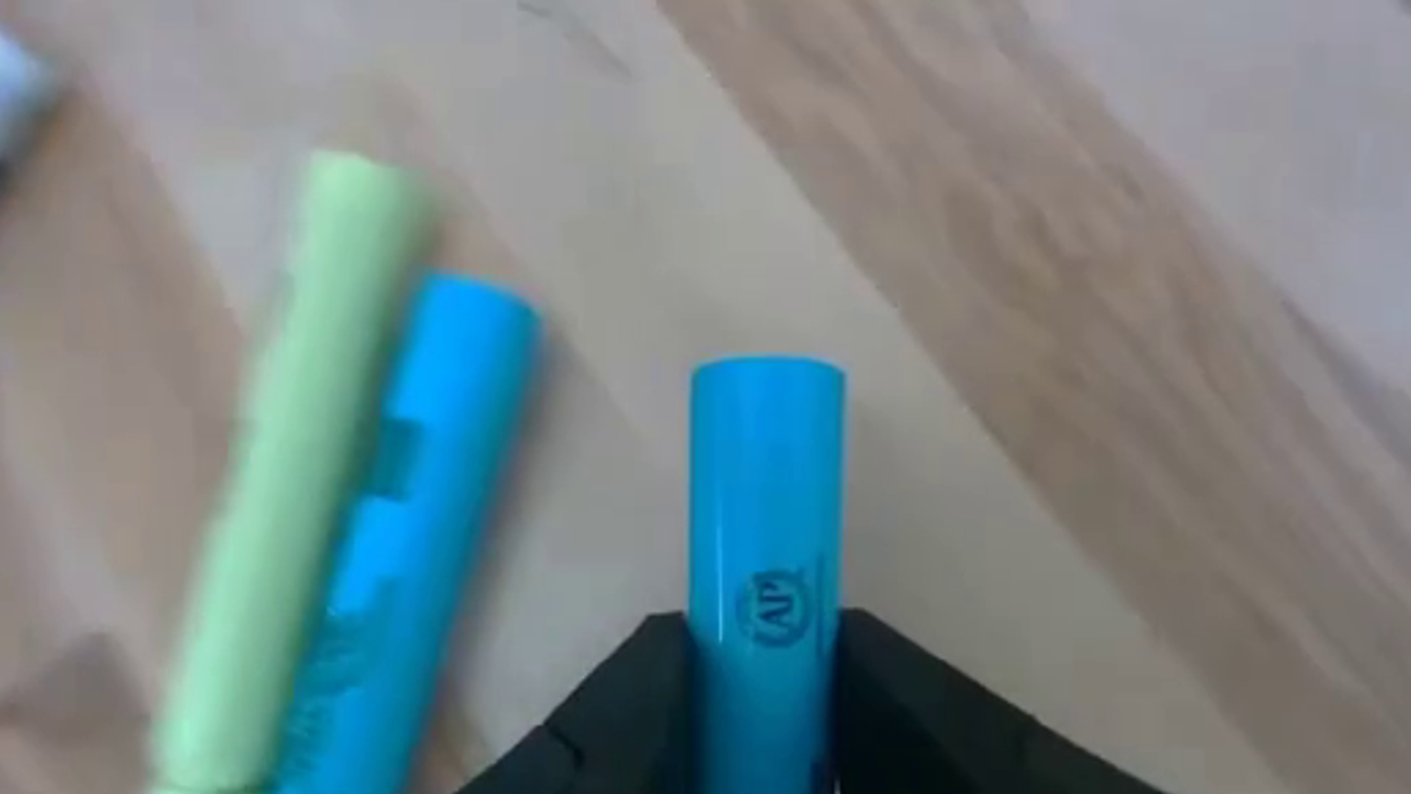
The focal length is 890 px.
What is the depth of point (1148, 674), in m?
0.12
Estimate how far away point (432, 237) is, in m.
0.14
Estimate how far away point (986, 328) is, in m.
0.13
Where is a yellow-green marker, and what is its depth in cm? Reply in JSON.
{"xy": [303, 443], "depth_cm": 12.6}
